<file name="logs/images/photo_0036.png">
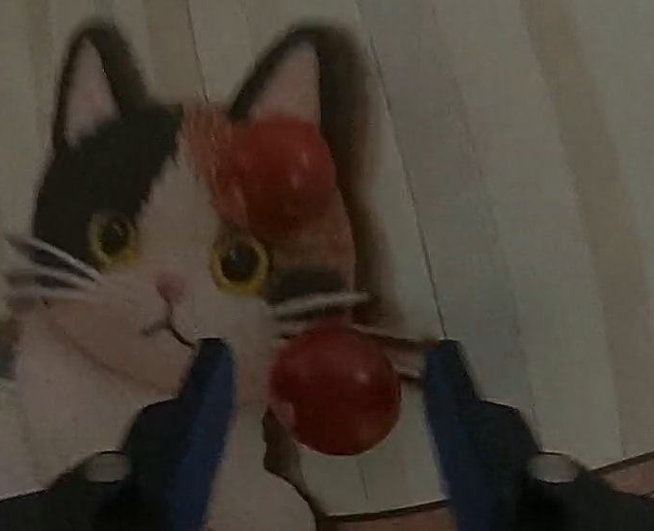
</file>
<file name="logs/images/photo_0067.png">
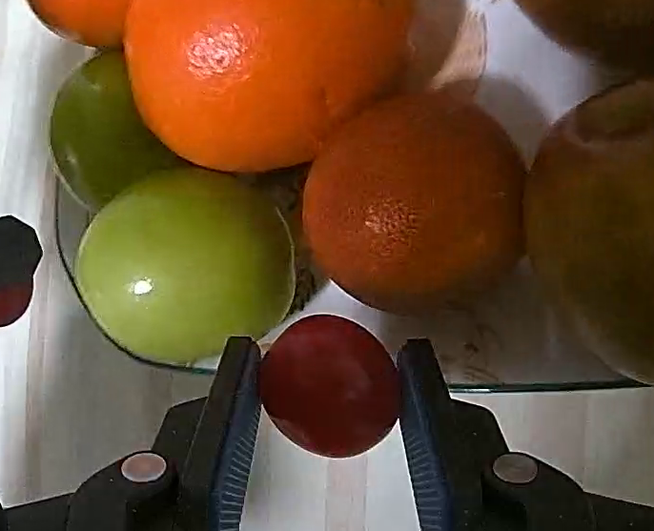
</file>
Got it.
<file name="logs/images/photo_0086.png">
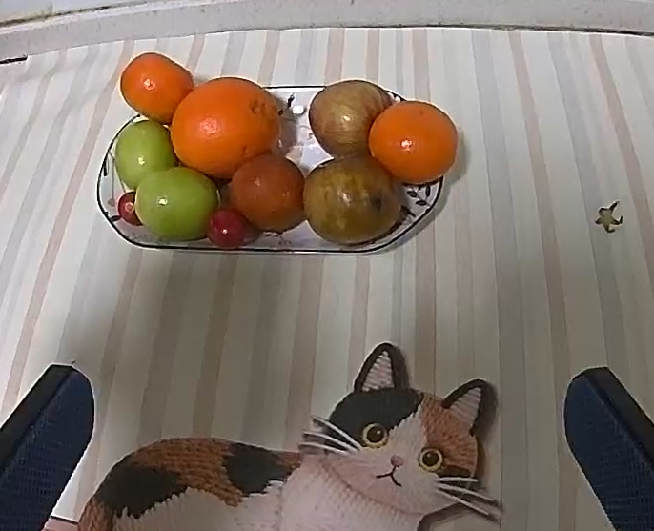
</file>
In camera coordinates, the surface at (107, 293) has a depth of 441 mm.
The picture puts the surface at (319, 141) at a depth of 438 mm.
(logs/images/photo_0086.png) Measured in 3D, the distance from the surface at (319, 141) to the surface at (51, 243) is 246 mm.
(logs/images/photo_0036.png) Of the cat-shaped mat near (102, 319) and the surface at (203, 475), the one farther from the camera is the cat-shaped mat near (102, 319).
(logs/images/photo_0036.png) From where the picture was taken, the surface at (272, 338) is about 149 mm away.
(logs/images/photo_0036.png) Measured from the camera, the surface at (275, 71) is 141 mm away.
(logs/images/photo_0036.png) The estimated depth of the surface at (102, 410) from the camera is 165 mm.
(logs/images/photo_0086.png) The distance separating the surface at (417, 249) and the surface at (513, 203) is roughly 87 mm.
